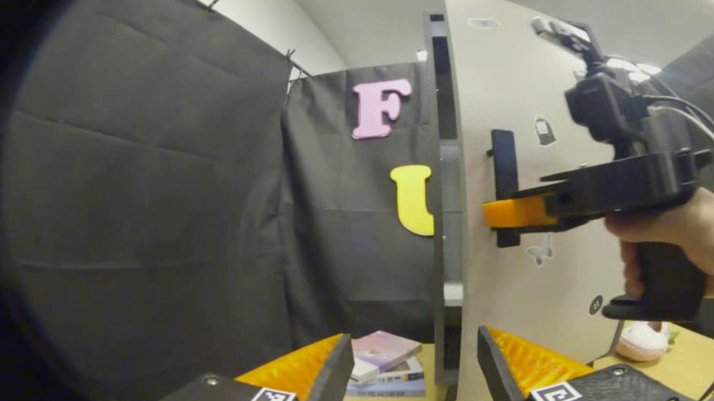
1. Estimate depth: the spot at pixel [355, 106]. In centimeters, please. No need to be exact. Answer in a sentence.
The range from the camera to the spot at pixel [355, 106] is 126 cm.
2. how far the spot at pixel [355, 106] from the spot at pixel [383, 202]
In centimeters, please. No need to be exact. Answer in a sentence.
A straight line from the spot at pixel [355, 106] to the spot at pixel [383, 202] would be 56 cm long.
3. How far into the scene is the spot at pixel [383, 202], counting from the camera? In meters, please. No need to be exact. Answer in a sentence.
The range from the camera to the spot at pixel [383, 202] is 1.09 m.
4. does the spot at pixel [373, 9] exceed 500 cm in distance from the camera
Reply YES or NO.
NO.
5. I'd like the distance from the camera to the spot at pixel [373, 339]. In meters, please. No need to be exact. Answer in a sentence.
The spot at pixel [373, 339] sits 0.74 m from the camera.
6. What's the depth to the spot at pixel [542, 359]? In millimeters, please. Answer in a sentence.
From where the picture was taken, the spot at pixel [542, 359] is about 83 mm away.
